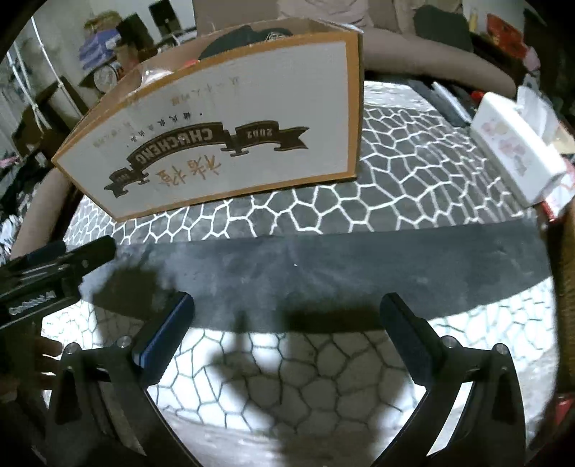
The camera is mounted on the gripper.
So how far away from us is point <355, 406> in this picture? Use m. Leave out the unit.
0.137

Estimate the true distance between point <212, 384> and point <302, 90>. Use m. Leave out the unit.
0.257

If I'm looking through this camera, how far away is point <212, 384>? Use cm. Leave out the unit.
16.0

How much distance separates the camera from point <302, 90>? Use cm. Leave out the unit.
14.5

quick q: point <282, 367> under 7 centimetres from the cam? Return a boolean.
false

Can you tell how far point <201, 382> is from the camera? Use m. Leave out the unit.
0.162

